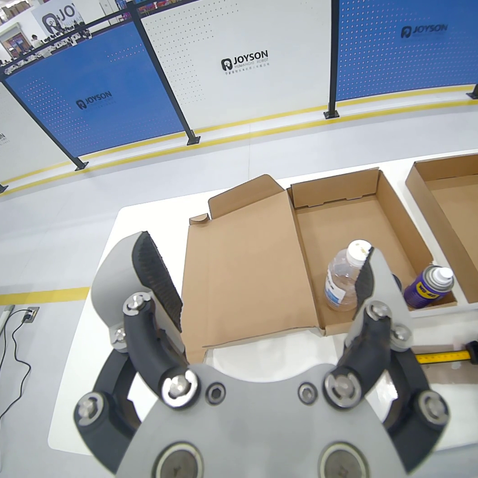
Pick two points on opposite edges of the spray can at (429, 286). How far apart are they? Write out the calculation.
True span ≈ 4.5 cm
Endpoints: (418, 276), (441, 298)
Span in pixels = sqrt((441 - 418)^2 + (298 - 276)^2) = 32 px
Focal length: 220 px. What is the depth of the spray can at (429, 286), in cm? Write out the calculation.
Distance = focal length * true span / span in pixels = 220 * 4.5 / 32 = 30.9 cm
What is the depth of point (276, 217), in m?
0.472
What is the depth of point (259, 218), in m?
0.490
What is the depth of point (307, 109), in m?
2.188
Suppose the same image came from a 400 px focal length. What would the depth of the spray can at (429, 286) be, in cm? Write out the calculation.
Distance = focal length * true span / span in pixels = 400 * 4.5 / 32 = 56.2 cm
